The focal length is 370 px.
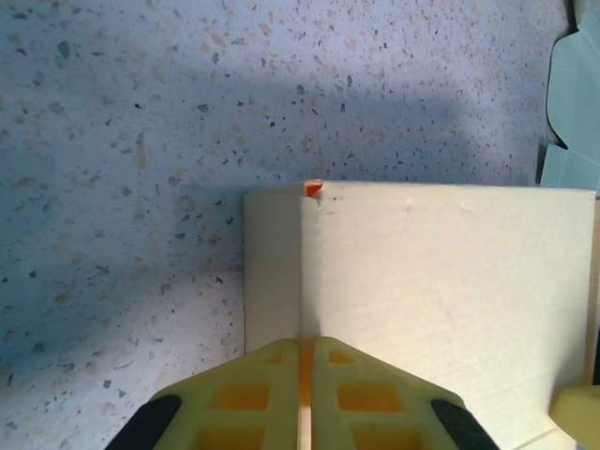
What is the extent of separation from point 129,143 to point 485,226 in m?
0.112

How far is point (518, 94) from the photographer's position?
10.18 inches

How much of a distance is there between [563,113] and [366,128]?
10.53 inches

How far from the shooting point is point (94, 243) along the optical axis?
9.3 centimetres

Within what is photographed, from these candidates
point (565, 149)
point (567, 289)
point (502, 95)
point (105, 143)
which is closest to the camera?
point (105, 143)

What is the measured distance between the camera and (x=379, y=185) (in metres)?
0.099

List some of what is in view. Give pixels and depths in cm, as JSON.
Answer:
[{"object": "box", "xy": [441, 282], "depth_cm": 11.2}]

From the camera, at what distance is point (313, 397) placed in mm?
63

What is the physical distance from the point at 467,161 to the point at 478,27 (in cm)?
7.9

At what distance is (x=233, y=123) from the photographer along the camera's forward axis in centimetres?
11.6

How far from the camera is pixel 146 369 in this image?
0.341 ft

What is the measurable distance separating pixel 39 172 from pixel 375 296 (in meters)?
0.089

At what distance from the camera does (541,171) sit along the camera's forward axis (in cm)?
29.9

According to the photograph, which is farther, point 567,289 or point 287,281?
point 567,289

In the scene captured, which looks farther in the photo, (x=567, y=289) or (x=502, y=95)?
(x=502, y=95)

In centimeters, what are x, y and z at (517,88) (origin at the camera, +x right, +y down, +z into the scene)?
(15.3, -9.6, 25.5)

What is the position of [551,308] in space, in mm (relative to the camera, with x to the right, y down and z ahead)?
(101, 34, 145)

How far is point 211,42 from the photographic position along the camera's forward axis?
0.109m
